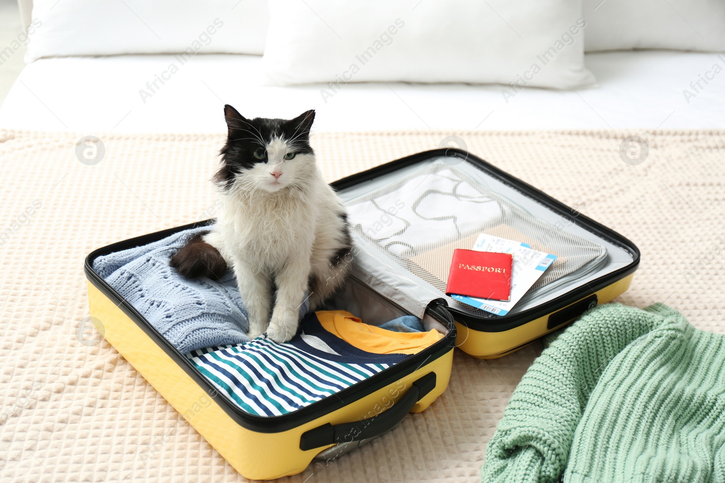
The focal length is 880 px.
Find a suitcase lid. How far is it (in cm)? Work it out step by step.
Location: (454, 218)
Endpoints: (332, 185), (636, 265)
Apparent span = √((636 − 332)² + (265 − 185)²) = 314 px
Physical span ≈ 50.2 cm
Distance = focal length × physical span ÷ apparent span = 880 × 50.2 ÷ 314 = 140.7 cm
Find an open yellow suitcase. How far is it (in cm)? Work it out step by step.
Location: (381, 293)
Endpoints: (164, 397), (594, 223)
Apparent span = √((594 − 164)² + (397 − 223)²) = 464 px
Physical span ≈ 67.1 cm
Distance = focal length × physical span ÷ apparent span = 880 × 67.1 ÷ 464 = 127.3 cm
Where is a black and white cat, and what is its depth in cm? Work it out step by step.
Location: (273, 224)
Endpoints: (267, 120), (280, 341)
Apparent span = √((280 − 267)² + (341 − 120)²) = 221 px
Physical span ≈ 29.8 cm
Distance = focal length × physical span ÷ apparent span = 880 × 29.8 ÷ 221 = 118.7 cm
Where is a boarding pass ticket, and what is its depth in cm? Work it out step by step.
Location: (519, 271)
Endpoints: (479, 308), (531, 247)
Apparent span = √((531 − 479)² + (308 − 247)²) = 80 px
Physical span ≈ 11.7 cm
Distance = focal length × physical span ÷ apparent span = 880 × 11.7 ÷ 80 = 128.7 cm
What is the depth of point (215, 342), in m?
1.147
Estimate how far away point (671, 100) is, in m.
1.835
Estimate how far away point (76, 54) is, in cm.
182.8
